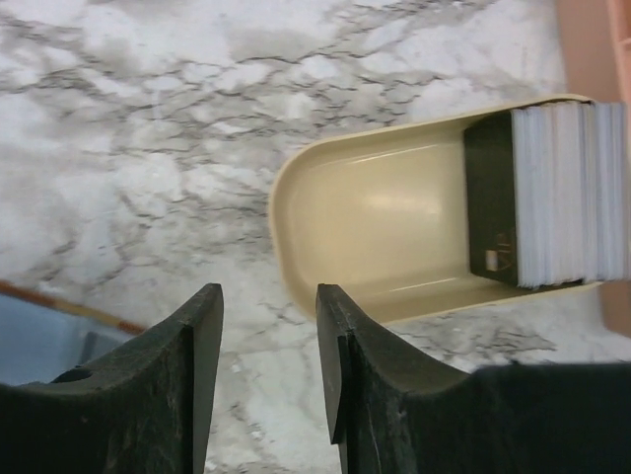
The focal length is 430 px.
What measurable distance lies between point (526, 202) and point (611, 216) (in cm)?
4.0

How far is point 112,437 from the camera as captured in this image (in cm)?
5.6

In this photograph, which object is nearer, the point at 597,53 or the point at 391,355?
the point at 391,355

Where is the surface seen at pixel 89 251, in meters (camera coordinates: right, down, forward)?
(-0.143, 0.009, 0.261)

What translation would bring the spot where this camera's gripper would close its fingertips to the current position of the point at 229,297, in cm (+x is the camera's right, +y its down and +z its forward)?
(-3.9, 1.9, 11.7)

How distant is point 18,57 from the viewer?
0.253 m

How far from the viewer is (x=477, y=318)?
271 millimetres

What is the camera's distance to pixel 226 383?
269 mm

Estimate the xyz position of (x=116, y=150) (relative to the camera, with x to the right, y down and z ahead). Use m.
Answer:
(-0.124, -0.054, 0.258)

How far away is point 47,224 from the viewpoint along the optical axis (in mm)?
260

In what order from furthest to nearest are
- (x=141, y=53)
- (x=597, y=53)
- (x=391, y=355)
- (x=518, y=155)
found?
(x=141, y=53) > (x=597, y=53) > (x=518, y=155) > (x=391, y=355)

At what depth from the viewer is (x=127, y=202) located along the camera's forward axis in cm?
26.0

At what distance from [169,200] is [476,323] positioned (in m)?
0.206

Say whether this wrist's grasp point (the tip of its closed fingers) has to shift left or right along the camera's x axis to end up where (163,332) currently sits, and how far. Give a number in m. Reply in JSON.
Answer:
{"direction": "left", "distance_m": 0.020}

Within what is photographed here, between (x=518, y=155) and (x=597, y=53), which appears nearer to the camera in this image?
(x=518, y=155)

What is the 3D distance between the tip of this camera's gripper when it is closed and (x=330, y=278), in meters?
0.118

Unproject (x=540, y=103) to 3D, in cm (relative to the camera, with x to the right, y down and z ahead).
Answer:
(11.4, -6.8, 22.2)

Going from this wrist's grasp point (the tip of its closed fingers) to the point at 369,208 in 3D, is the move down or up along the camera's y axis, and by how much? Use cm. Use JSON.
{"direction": "up", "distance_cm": 3.6}

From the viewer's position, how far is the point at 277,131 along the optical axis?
0.261 meters

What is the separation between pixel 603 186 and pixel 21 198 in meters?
0.326

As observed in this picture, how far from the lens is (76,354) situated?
25.3cm

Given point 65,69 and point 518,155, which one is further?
point 65,69

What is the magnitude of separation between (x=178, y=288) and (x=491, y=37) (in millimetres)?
245

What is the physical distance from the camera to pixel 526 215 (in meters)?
0.209

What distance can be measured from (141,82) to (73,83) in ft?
0.141

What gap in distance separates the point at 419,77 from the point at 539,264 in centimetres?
12.9

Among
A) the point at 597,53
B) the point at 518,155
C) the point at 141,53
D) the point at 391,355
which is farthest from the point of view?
the point at 141,53
